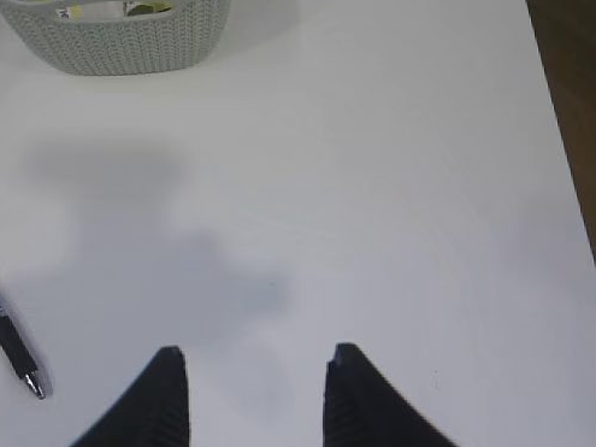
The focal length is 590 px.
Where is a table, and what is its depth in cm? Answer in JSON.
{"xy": [378, 189], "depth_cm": 40.1}
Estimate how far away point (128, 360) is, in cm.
35.8
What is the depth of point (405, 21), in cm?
44.3
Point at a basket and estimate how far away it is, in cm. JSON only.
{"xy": [107, 27], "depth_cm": 34.4}
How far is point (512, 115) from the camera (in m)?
0.42
